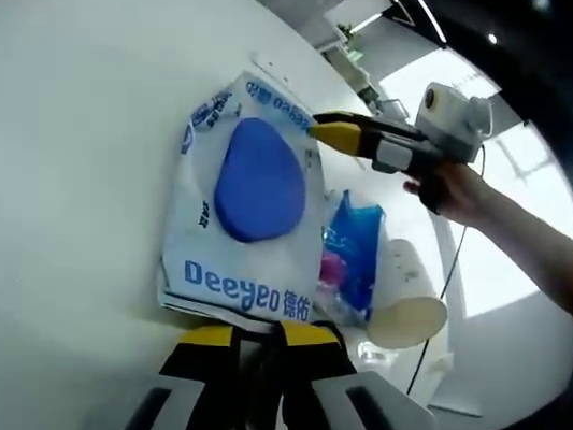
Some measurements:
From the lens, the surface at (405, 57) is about 3130 mm away.
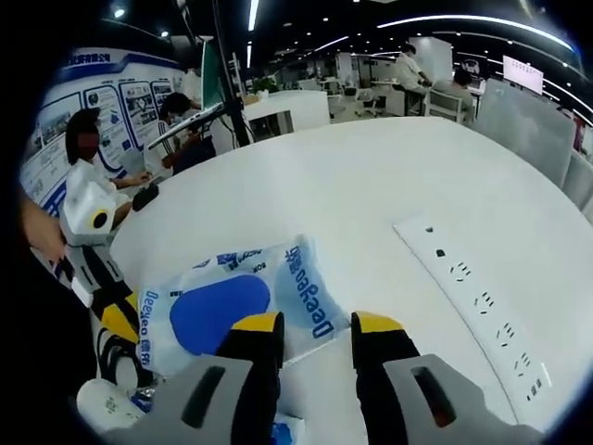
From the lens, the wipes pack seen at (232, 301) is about 164 mm away.
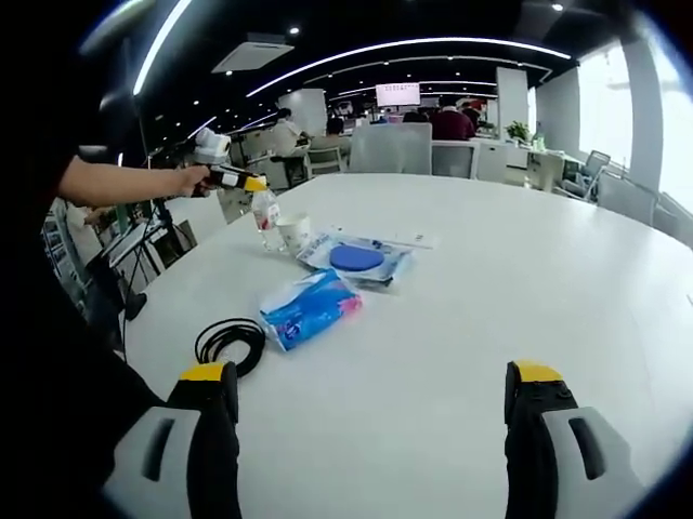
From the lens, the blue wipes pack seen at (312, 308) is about 321 mm away.
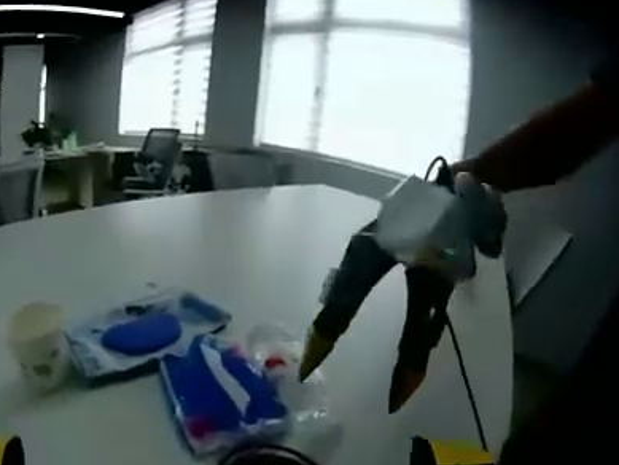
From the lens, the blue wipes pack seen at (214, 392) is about 296 mm away.
